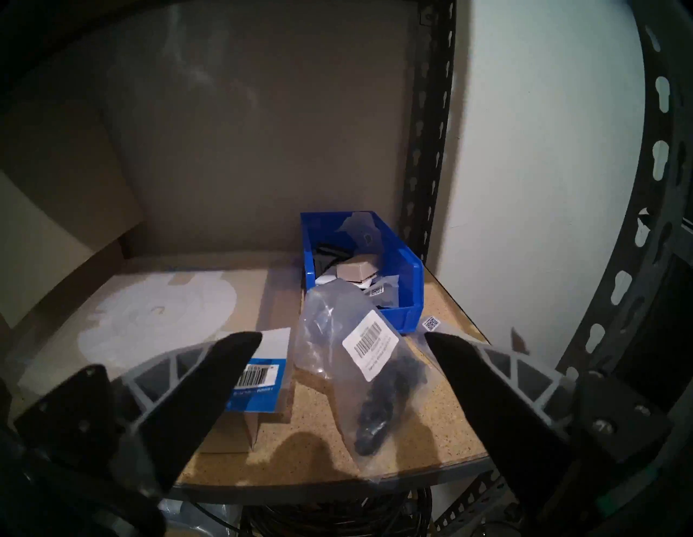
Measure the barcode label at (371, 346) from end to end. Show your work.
True size ≈ 3.0 cm
Opposite edges: (354, 329), (386, 361)
Apparent size = √((386 - 354)² + (361 - 329)²) = 45 px
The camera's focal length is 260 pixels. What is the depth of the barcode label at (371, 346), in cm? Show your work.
Distance = focal length × true size / apparent size = 260 × 3.0 / 45 = 17.3 cm
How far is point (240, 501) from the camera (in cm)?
13.8
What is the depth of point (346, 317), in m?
0.176
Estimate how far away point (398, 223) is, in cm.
41.9
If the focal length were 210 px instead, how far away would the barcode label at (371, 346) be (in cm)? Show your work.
Distance = focal length × true size / apparent size = 210 × 3.0 / 45 = 14.0 cm
